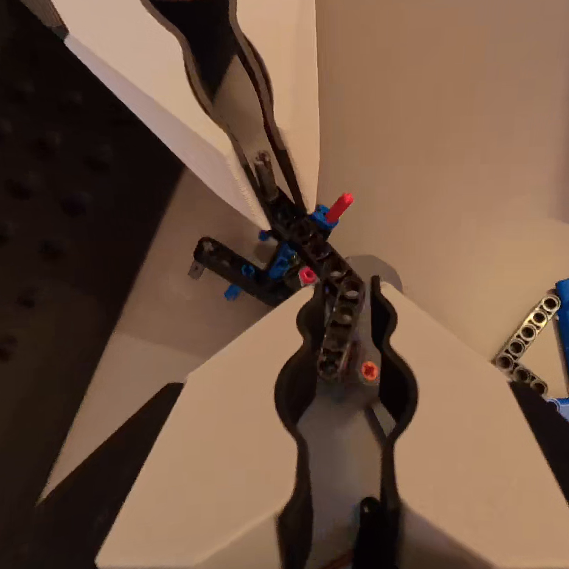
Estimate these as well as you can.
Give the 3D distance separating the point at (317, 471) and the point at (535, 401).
~0.118 m
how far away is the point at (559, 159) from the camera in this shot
~0.217 m
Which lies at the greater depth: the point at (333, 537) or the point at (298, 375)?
The point at (333, 537)
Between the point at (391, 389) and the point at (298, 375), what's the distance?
~0.021 m
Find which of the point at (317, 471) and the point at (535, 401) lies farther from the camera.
The point at (317, 471)
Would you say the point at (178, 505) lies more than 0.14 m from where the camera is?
No
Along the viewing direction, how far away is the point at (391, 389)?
~0.104 m
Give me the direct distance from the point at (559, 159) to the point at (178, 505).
~0.223 m
